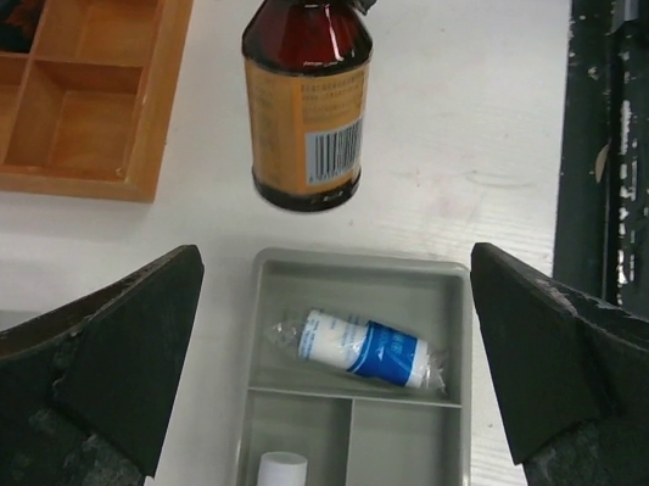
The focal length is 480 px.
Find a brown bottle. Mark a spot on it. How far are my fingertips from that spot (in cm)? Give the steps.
Where the fingertips would meet: pixel (333, 254), depth ~ 14.9 cm
Brown bottle: pixel (305, 42), depth ~ 14.0 cm
Ahead = object depth - fingertip depth = 14.0 - 14.9 = -0.9 cm
Right of the fingertips ~ -0.8 cm
Down from the fingertips ~ -6.4 cm
Total distance = sqrt(ahead**2 + right**2 + down**2) = sqrt((-0.9)**2 + (-0.8)**2 + (-6.4)**2) = 6.5 cm
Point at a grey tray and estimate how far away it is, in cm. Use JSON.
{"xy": [362, 431], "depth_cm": 31.2}
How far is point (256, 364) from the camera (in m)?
0.314
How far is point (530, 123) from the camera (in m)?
0.375
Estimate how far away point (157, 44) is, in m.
0.341
